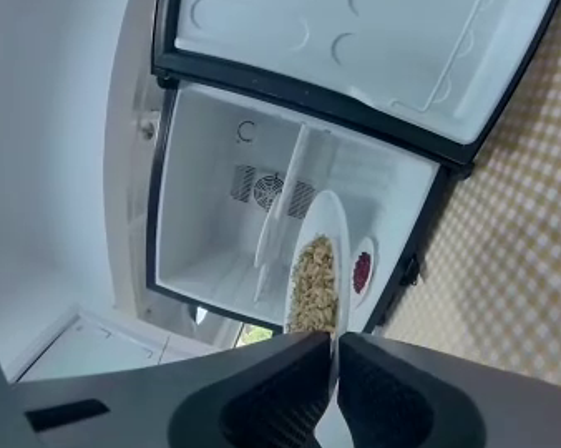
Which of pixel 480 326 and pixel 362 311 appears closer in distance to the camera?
pixel 480 326

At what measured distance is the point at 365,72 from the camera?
0.782ft

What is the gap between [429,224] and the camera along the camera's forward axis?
0.40 meters

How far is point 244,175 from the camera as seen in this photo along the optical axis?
0.59 metres

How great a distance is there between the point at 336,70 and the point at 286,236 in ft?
1.44

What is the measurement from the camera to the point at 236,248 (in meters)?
0.65

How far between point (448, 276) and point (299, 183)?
380 millimetres

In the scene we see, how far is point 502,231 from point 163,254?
54.0cm

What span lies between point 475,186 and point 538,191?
0.12 meters

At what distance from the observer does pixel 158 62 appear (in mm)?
288

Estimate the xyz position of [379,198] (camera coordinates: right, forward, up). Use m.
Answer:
(0.227, 0.547, 0.060)

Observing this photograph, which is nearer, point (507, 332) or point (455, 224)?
point (507, 332)

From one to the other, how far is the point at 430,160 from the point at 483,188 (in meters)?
0.09

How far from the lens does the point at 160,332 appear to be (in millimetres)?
1637

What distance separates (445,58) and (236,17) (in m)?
0.24

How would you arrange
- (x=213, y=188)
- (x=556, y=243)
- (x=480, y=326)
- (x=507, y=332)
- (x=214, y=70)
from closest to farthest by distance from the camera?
1. (x=556, y=243)
2. (x=507, y=332)
3. (x=480, y=326)
4. (x=214, y=70)
5. (x=213, y=188)

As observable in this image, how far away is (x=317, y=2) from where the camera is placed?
8.37 inches

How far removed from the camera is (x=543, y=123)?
167mm

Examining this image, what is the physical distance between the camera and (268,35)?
246 mm

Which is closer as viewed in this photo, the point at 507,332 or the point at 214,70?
the point at 507,332

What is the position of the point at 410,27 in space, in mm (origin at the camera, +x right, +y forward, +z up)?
(128, 197, 210)

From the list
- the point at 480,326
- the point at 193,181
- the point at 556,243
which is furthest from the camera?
the point at 193,181

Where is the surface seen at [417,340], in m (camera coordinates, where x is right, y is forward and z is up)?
(0.213, 0.345, -0.194)
